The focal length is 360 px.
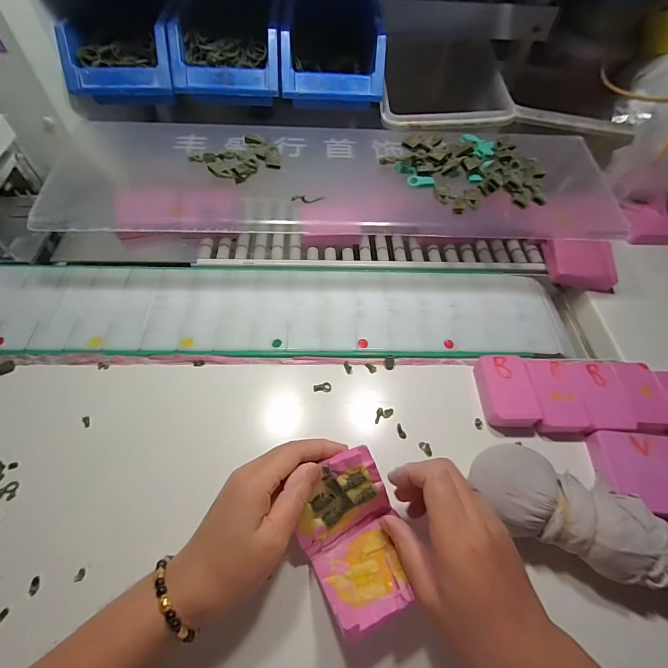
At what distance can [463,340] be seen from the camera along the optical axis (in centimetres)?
40.9

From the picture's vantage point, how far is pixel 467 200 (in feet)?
1.28

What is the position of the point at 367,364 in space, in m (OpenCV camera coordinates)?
(0.036, 0.033, 0.392)

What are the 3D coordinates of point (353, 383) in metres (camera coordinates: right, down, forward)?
(0.020, 0.051, 0.381)

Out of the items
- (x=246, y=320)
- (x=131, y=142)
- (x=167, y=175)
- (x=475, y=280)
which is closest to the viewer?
(x=246, y=320)

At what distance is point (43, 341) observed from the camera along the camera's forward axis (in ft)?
1.25

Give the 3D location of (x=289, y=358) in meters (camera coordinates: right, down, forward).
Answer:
(-0.048, 0.026, 0.391)

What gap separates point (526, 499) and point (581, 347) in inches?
9.69

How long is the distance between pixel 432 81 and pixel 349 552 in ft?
2.24

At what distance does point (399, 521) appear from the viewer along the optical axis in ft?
0.89

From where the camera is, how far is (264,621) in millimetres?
274

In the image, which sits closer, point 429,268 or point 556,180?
point 429,268

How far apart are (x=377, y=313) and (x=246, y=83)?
1.040 ft

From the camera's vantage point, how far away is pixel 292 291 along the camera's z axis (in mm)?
429

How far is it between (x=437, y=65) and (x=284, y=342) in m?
0.53

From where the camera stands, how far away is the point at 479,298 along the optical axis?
0.43 metres

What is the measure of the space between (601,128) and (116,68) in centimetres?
61.1

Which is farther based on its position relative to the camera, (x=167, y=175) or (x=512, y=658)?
(x=167, y=175)

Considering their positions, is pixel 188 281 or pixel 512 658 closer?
pixel 512 658

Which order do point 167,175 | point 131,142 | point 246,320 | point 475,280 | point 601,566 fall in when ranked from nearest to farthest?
point 601,566 → point 246,320 → point 475,280 → point 131,142 → point 167,175

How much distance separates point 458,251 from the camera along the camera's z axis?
1.629ft

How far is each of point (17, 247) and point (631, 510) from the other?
0.70m

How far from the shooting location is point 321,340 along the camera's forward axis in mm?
398
